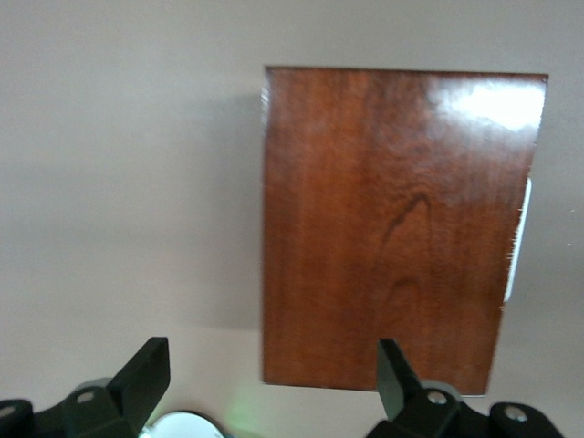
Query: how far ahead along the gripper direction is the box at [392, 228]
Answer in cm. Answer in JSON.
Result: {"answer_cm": 19.4}
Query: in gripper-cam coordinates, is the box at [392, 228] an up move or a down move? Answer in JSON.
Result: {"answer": "up"}
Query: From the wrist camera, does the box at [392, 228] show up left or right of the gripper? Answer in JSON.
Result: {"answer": "right"}
